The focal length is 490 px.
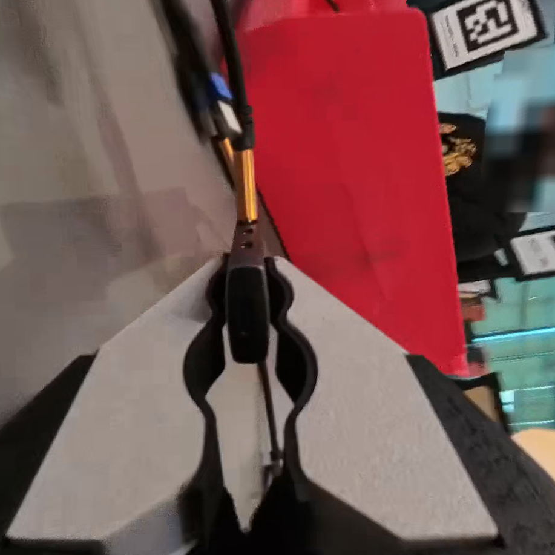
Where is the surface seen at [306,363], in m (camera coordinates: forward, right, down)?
(0.094, 0.005, 0.017)

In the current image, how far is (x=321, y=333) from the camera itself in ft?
0.331

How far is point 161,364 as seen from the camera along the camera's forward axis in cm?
9.1

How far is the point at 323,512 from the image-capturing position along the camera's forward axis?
0.219 feet

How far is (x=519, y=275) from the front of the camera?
3.036 feet

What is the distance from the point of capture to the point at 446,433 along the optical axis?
7.8 centimetres

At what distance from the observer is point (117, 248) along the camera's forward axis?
150 mm

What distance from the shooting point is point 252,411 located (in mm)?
230

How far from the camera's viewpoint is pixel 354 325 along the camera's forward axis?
0.104 meters

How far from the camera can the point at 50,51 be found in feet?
0.456
